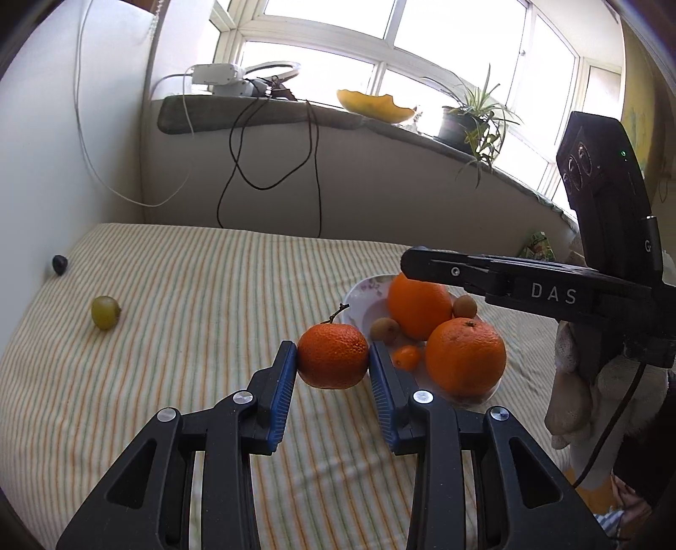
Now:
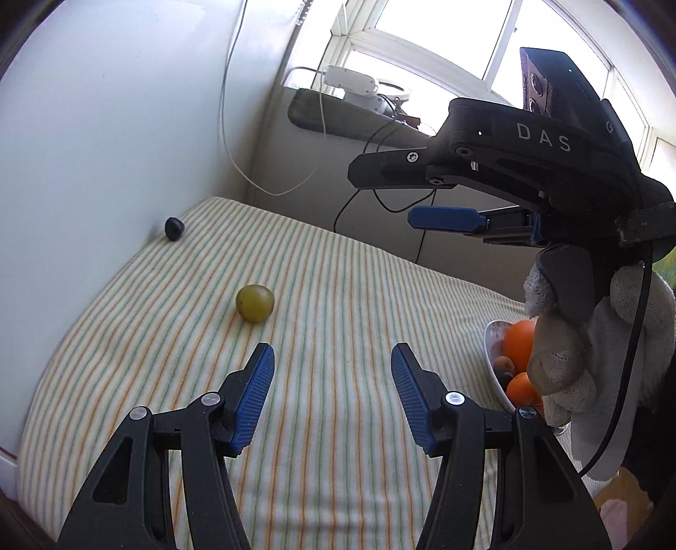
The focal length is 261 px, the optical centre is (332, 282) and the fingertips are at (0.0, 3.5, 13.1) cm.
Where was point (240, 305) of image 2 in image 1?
[93, 316]
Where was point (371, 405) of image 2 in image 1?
[193, 392]
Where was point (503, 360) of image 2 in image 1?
[384, 322]
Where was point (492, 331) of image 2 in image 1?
[370, 288]
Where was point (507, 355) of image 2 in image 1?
[391, 316]
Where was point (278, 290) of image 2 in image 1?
[129, 296]
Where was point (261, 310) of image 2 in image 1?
[106, 318]
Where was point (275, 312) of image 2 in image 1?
[123, 317]
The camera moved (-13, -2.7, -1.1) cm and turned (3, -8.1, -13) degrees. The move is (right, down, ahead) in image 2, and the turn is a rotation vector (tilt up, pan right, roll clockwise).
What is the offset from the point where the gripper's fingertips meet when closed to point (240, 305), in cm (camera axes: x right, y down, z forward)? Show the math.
Match in image 1: (93, 316)
Lens distortion: too large to triangulate
Estimated depth ≈ 20.6 cm
Right of the camera ≈ -7.7 cm
Down from the camera ≈ 1.9 cm
Offset = (right, down, depth) − fingertips = (-7.7, 1.9, 20.6) − (0.0, 3.5, 13.1) = (-7.7, -1.6, 7.5) cm
Would the fingertips close on that exact spot? no
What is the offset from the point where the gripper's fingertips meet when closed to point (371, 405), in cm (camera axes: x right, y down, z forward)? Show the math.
Match in image 1: (193, 392)
Lens distortion: too large to triangulate
Estimated depth ≈ 18.8 cm
Right of the camera ≈ 3.0 cm
Down from the camera ≈ 9.6 cm
Offset = (right, down, depth) − fingertips = (3.0, 9.6, 18.8) − (0.0, 3.5, 13.1) = (3.0, 6.1, 5.7) cm
Would the fingertips close on that exact spot? no
